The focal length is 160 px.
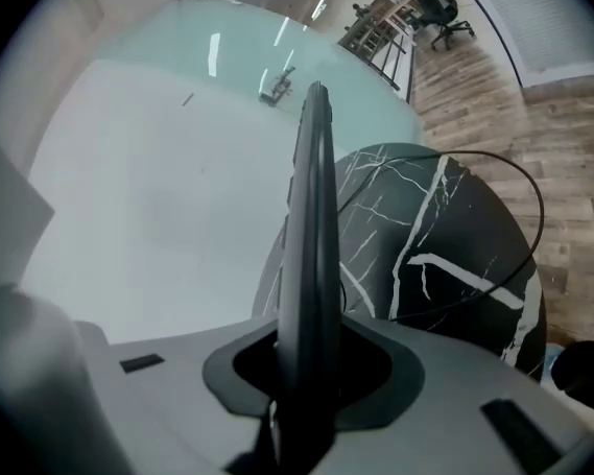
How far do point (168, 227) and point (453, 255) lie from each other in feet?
2.86

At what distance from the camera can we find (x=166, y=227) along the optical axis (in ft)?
1.99

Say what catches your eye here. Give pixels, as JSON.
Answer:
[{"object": "thin cable", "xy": [513, 164]}]

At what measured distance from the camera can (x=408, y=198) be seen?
15.9 centimetres

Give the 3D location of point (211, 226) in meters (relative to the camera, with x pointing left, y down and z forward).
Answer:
(0.381, -0.050, 0.665)

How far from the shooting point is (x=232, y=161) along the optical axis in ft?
2.16

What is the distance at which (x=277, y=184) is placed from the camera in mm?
723

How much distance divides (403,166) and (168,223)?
83.8cm

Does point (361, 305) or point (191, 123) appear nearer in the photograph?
point (361, 305)

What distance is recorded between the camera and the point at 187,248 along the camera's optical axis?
2.107 ft

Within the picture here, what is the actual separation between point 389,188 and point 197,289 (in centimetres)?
82.3

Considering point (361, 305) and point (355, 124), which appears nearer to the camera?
point (361, 305)

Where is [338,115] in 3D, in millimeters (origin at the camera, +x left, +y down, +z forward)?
(-197, -615, 655)

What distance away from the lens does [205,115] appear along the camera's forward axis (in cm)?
59.2

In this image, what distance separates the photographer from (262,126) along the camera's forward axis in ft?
2.20

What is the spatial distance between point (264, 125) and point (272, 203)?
38.9cm

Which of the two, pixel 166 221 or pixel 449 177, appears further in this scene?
pixel 166 221

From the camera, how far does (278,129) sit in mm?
693
